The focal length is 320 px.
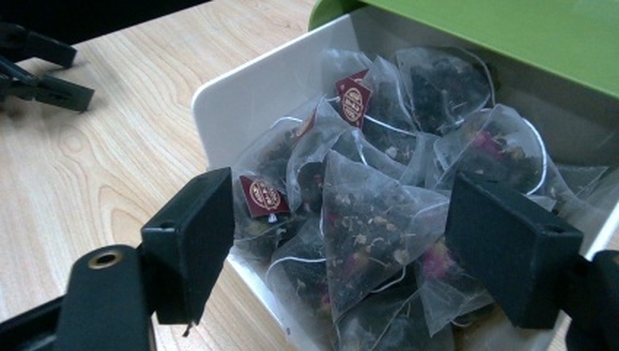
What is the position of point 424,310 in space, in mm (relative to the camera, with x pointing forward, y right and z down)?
(102, 37, 44)

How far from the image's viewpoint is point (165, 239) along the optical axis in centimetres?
6.5

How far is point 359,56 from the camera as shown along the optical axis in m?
0.167

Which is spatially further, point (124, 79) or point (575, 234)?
point (124, 79)

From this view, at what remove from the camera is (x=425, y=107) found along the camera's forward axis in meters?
0.143

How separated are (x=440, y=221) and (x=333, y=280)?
43 mm

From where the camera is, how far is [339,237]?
0.381 ft

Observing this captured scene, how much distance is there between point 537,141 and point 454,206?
0.047 meters

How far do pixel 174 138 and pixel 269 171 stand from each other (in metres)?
0.165

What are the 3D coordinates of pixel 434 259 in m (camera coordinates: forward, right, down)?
(0.108, 0.043, 0.029)

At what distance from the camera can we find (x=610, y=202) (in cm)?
9.4

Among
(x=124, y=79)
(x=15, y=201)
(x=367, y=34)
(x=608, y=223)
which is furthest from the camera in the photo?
(x=124, y=79)

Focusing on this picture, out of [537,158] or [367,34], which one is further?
[367,34]

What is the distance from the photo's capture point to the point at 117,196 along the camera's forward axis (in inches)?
9.23

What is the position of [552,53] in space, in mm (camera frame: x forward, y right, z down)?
(118, 91, -45)

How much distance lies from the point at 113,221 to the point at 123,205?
0.014 metres

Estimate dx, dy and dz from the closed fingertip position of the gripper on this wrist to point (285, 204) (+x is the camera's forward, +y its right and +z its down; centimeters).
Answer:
(3.3, -2.0, 0.7)

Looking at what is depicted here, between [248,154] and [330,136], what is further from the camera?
[248,154]

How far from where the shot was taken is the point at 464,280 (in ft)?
0.332

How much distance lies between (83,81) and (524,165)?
0.398 metres

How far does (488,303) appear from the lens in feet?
0.319

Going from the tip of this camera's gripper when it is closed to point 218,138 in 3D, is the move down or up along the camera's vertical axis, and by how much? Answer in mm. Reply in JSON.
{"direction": "up", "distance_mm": 24}

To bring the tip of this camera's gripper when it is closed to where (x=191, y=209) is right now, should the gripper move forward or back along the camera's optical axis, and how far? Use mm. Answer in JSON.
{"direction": "back", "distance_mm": 40}

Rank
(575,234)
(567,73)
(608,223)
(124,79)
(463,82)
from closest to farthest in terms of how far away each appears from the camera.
(575,234)
(608,223)
(567,73)
(463,82)
(124,79)

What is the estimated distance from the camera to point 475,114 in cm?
12.2

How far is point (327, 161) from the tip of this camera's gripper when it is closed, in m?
0.014

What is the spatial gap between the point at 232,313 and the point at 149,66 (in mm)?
296
